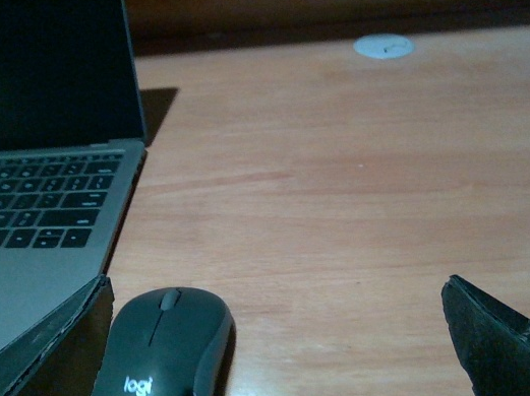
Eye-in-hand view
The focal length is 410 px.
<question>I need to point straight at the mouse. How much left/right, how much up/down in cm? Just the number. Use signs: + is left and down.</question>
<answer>[+4.2, +7.2]</answer>
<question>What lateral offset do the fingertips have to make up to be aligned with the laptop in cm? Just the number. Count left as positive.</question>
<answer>+21.7</answer>
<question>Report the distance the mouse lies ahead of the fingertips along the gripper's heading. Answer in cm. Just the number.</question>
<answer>3.3</answer>
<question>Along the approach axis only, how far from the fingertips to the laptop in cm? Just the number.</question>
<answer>25.3</answer>
